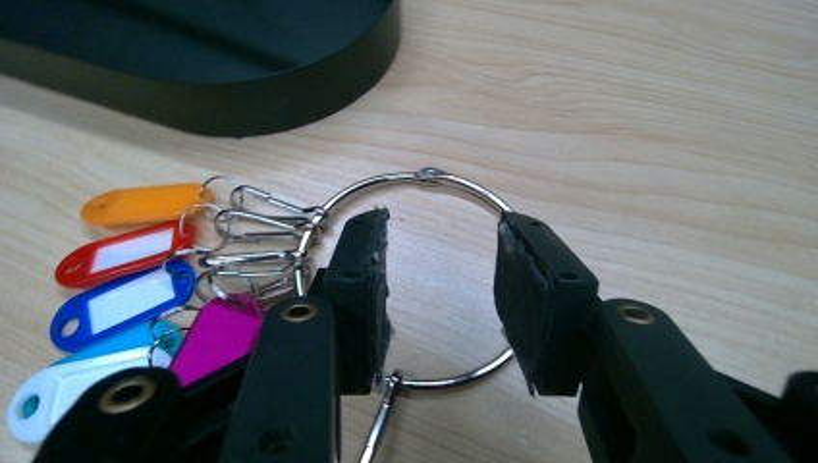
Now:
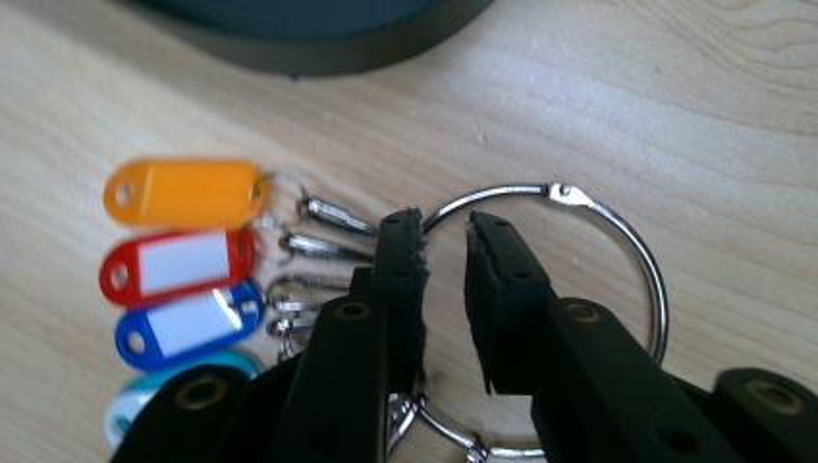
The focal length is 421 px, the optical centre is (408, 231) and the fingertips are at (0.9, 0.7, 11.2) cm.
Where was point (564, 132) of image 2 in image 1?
[426, 147]
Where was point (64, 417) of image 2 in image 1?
out of view
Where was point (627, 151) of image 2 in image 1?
[473, 152]
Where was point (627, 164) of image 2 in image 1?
[476, 160]
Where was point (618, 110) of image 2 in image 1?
[459, 132]
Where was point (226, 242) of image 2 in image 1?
[172, 231]
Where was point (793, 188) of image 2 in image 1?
[597, 161]
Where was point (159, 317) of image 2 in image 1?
[98, 300]
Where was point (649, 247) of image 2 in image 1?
[509, 207]
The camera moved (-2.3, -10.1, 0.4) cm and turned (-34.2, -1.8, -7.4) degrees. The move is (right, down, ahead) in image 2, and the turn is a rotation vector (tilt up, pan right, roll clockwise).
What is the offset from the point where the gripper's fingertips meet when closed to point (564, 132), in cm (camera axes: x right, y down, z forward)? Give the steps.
In image 1: (426, 147)
Lens distortion: small
With the camera's turn undone = (426, 147) rotated by (34.2, 1.8, 7.4) degrees = (486, -191)
Shift in y = -191 - 132 = -323 px
Pixels from centre = -191 - 231 = -422 px
Depth = (focal length × move down - pixels from centre × move ahead) / shift = (421 × (-10.1) - (-422) × 0.4) / (-323) = (-4252.1 - (-168.8)) / (-323) = -4083.3 / (-323) = 12.6 cm
Right of the camera = (x - centre x) × depth / focal length = (564 - 408) × 12.6 / 421 = 4.7 cm
Down from the camera = (y - centre y) × depth / focal length = (132 - 231) × 12.6 / 421 = -3.0 cm
From the fingertips = (right, down, depth) - fingertips = (4.7, -3.0, 12.6) - (0.9, 0.7, 11.2) = (3.8, -3.7, 1.4) cm
If I closed now, would that point be between the fingertips? no
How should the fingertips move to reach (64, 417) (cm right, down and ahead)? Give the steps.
In image 1: out of view, so can't triangulate
Depth by eye ≈ 13.2 cm
Right of the camera = (x - centre x) × depth / focal length = (64 - 408) × 13.2 / 421 = -10.8 cm
Down from the camera = (y - centre y) × depth / focal length = (417 - 231) × 13.2 / 421 = 5.8 cm
From the fingertips = (right, down, depth) - fingertips = (-10.8, 5.8, 13.2) - (0.9, 0.7, 11.2) = (-11.7, 5.1, 2.0) cm
If I closed now, would that point be between the fingertips? no
